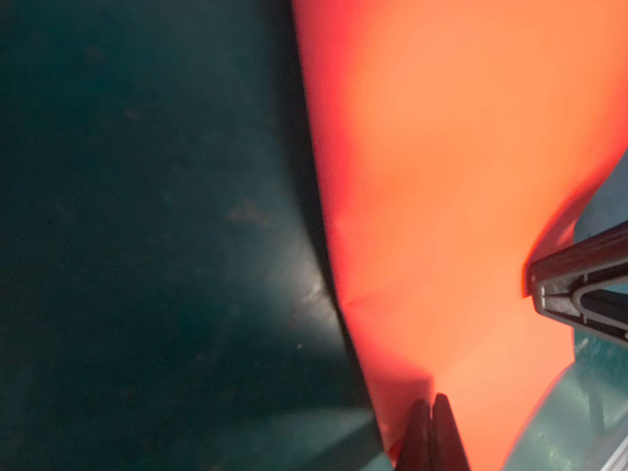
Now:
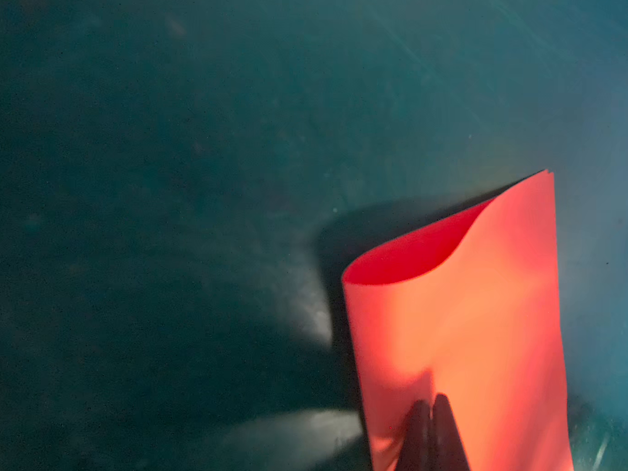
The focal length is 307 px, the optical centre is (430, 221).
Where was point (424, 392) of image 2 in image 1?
moved
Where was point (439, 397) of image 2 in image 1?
on the gripper
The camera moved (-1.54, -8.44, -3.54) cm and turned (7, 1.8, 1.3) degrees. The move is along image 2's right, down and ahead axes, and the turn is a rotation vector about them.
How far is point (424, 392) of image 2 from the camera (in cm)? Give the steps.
Same point in image 1: it moved, so can't triangulate
Estimated depth: about 9.0 cm
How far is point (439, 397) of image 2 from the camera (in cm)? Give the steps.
Same point in image 1: it moves with the camera, so can't triangulate
Estimated depth: about 8.8 cm
